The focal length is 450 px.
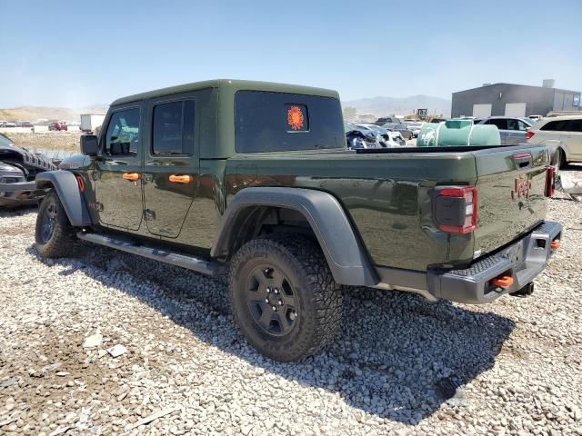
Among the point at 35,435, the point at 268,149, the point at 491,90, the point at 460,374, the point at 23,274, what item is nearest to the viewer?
the point at 35,435

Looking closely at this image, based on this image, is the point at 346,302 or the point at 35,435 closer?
the point at 35,435

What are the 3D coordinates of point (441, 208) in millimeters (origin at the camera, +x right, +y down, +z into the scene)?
(753, -48, 2230)

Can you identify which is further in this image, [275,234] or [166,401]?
[275,234]

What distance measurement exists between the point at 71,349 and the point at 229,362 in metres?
1.19

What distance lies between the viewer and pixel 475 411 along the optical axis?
2.50 metres

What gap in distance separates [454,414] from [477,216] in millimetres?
1119

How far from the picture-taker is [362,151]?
169 inches

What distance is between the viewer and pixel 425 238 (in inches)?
92.1

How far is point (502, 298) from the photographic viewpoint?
3939 millimetres

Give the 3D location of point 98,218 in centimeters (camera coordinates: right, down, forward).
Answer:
(-205, 0, 474)

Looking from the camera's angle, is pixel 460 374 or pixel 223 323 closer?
pixel 460 374

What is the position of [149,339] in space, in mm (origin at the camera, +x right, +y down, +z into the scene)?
(-1064, 914, 3354)

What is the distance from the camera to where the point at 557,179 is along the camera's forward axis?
8.59m

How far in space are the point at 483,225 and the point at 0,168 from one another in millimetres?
7756

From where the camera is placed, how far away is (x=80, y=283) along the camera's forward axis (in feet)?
14.8

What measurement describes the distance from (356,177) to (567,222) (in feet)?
19.1

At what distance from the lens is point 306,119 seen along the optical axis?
3904 mm

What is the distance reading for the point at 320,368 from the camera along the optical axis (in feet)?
9.70

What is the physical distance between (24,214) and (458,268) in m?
8.19

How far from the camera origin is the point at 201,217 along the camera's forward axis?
3.42m

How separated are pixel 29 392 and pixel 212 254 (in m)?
1.41

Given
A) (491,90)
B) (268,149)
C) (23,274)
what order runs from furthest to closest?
1. (491,90)
2. (23,274)
3. (268,149)
